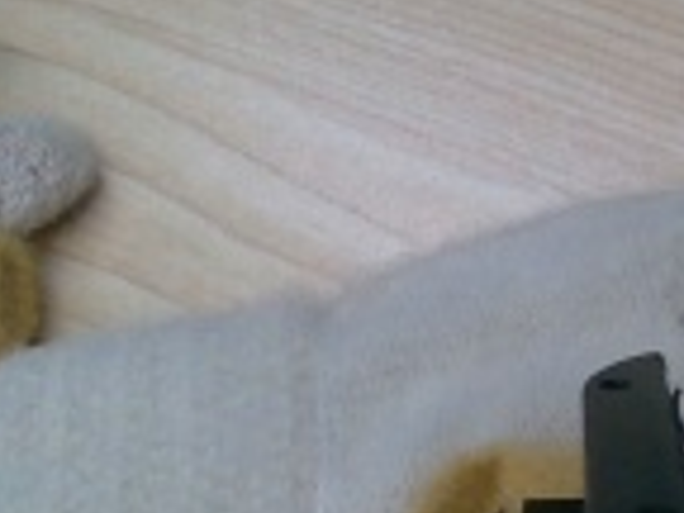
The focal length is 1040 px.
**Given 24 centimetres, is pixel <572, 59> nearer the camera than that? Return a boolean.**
True

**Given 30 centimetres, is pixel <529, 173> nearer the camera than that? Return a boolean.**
True

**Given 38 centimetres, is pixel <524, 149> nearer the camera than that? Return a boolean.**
True

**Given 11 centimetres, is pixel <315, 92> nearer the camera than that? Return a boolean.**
False

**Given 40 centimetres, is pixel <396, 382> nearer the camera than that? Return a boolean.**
True

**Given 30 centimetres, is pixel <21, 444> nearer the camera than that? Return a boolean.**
True

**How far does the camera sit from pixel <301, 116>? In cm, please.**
18.5 centimetres.

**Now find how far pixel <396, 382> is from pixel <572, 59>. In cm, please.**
6.7 centimetres.

